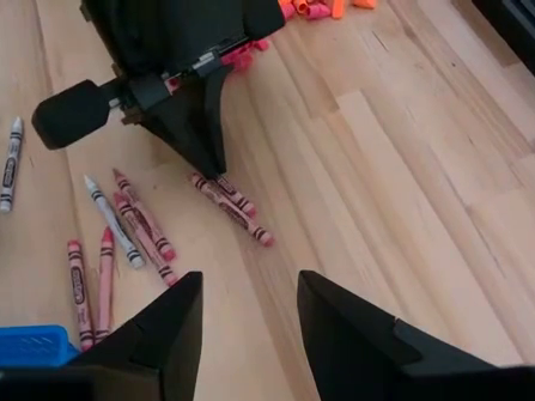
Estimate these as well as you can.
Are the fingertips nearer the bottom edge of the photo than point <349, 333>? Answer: No.
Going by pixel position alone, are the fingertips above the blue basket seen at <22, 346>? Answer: Yes.
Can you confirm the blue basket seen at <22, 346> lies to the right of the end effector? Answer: No
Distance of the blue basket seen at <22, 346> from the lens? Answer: Maybe 0.249m.
